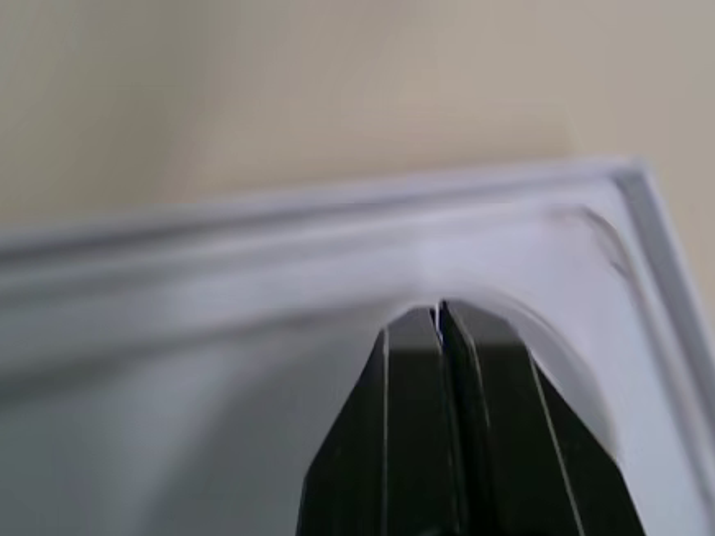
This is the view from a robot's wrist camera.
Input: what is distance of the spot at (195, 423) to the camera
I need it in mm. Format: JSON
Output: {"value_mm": 94}
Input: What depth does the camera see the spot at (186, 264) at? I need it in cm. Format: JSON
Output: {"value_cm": 10.1}
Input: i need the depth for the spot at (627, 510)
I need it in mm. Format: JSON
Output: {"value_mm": 59}
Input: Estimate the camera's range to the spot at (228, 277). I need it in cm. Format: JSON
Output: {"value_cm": 10.2}
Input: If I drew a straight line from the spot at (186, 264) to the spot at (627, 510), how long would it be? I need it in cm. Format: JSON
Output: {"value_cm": 7.1}
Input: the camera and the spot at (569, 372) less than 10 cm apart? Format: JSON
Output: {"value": false}
